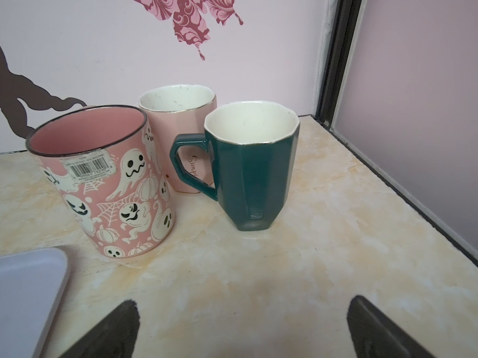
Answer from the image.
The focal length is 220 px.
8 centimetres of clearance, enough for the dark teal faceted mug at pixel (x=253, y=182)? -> no
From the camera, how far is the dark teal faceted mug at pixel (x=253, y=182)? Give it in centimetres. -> 19.8 centimetres
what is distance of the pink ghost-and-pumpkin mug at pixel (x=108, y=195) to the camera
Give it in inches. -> 7.0 inches
